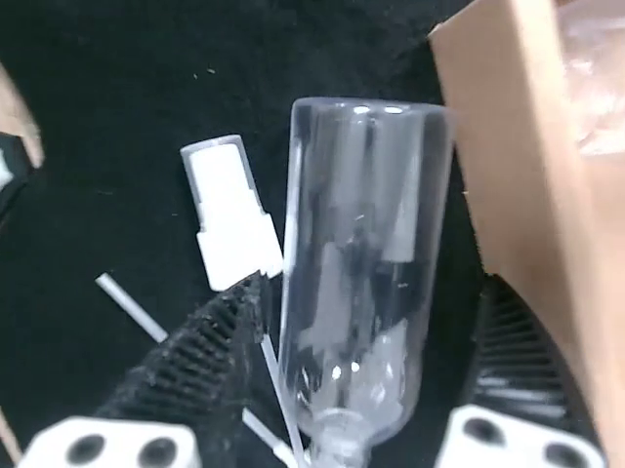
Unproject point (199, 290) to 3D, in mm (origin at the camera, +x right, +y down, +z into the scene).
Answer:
(-36, 20, 148)

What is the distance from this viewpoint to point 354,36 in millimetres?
133

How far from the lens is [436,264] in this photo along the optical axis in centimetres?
14.3

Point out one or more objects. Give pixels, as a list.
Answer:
- uncapped bottle [367, 223]

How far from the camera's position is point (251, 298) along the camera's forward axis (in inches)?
4.51

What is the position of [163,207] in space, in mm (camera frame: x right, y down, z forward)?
(-46, -7, 142)

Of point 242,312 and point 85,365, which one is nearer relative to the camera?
point 242,312

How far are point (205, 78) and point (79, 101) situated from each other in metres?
0.04

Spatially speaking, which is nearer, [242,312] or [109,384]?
[242,312]

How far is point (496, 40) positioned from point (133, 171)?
107 millimetres

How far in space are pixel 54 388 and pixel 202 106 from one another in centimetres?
11.0

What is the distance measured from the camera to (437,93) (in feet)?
0.45

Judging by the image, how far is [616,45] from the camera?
0.442ft

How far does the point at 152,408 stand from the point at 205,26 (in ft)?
0.34

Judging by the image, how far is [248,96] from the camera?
13.6 cm

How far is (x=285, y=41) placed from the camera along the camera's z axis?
0.435ft

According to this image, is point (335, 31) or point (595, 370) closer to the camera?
point (595, 370)

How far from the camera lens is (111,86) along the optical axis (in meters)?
0.13
